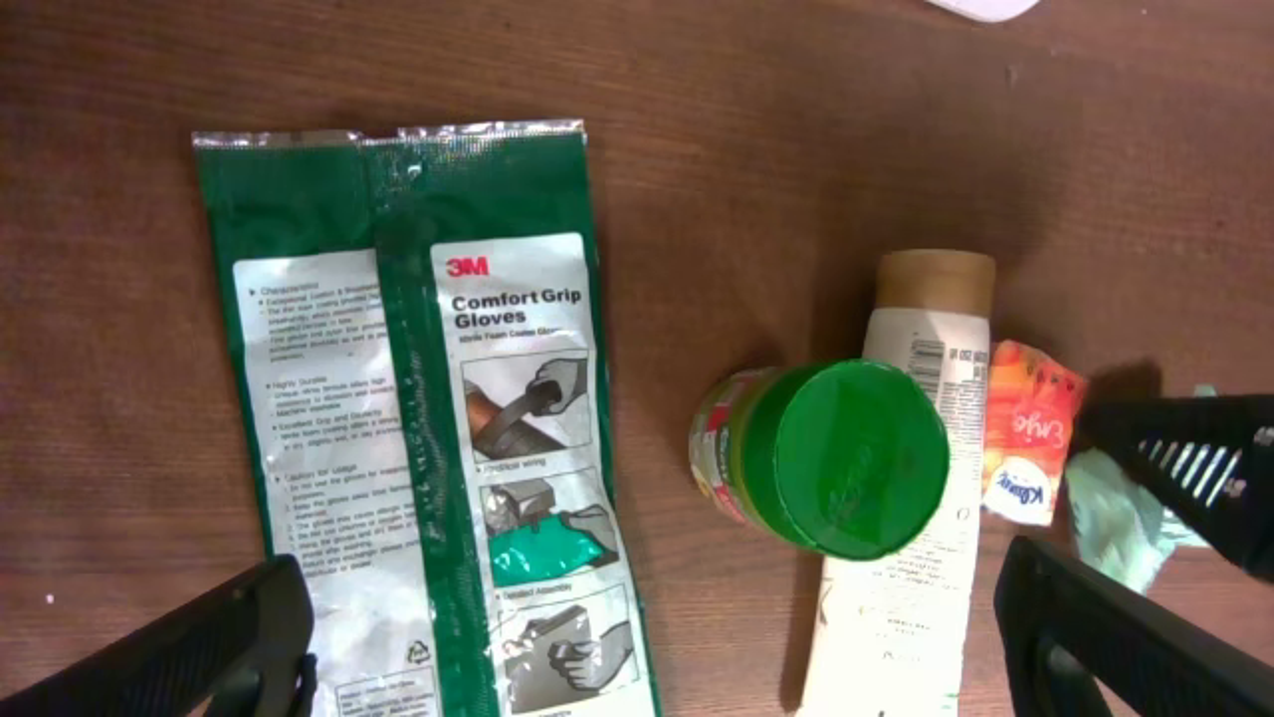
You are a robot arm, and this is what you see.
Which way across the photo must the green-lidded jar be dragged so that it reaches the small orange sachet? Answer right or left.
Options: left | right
right
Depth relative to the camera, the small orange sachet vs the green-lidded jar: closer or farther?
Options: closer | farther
farther
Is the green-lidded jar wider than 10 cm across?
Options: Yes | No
No
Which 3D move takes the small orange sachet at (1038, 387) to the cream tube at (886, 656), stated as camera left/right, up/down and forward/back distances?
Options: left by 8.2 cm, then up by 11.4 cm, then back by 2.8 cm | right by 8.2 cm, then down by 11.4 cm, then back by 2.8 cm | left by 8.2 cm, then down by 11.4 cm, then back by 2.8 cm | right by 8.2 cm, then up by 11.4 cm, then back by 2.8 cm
left by 8.2 cm, then down by 11.4 cm, then back by 2.8 cm
